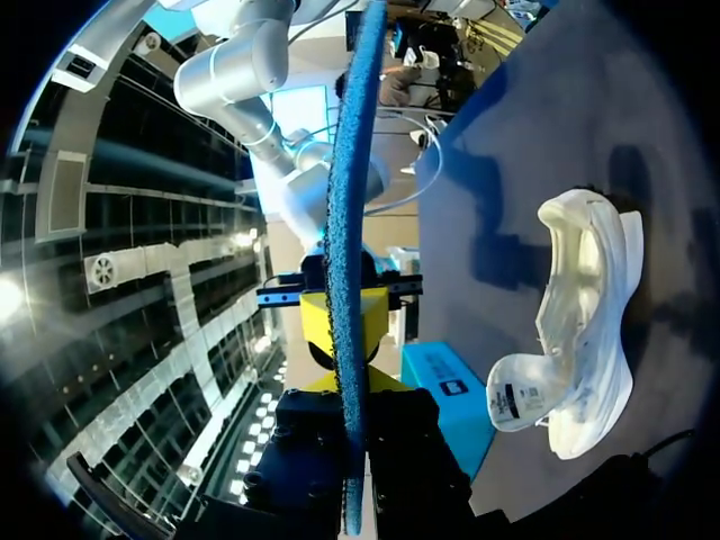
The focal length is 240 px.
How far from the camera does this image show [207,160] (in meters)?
5.166

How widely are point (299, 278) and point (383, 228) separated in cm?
218.0

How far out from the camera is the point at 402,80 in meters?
1.255

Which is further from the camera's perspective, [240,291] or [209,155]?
[240,291]

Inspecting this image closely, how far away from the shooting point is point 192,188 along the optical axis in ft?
16.222

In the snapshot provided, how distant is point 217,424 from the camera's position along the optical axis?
4.590m

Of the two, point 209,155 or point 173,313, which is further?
point 209,155

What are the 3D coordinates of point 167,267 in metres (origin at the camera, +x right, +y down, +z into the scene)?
(-4.392, -0.193, 4.181)

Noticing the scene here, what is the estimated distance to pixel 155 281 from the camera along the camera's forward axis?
12.724ft

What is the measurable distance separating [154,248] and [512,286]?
5.887m

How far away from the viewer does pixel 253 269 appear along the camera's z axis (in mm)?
7753

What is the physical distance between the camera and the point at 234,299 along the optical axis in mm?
6619

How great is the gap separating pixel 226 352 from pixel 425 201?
6.929m

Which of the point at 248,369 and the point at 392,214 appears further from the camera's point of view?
the point at 248,369

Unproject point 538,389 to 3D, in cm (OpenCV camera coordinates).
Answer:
(15.8, 10.0, 14.6)

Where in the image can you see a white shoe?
[579,325]

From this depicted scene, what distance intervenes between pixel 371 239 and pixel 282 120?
1.377 meters

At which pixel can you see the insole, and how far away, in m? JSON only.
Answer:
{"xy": [343, 225], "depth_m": 0.053}

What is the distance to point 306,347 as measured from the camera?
2.692 metres
